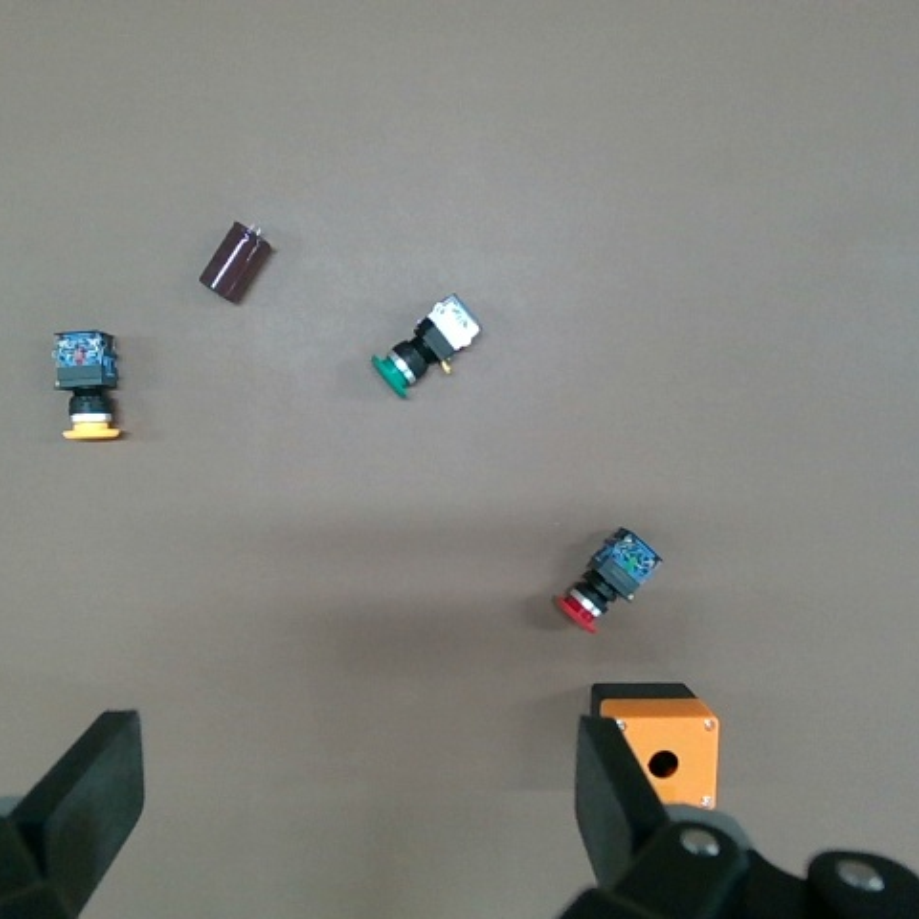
Operator: Does the small dark purple cylinder appear on the right-hand side relative to the gripper? Yes or no?
Robot: no
Operator: How far back from the lens is the small dark purple cylinder? Tell me briefly.
Robot: Roughly 531 millimeters.
Operator: Please tell me how far I should go up or down in the tool frame to center on the small dark purple cylinder. Tell me briefly.
Robot: Jog 169 millimeters up.
